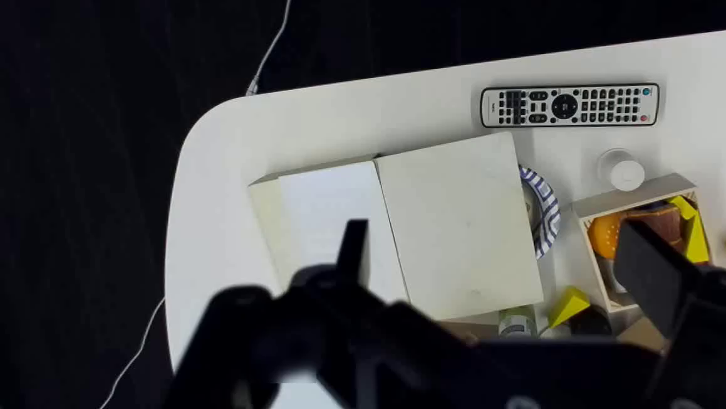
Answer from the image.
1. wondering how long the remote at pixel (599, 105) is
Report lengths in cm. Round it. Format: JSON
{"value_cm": 20}
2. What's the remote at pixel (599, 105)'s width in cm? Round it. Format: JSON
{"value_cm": 5}
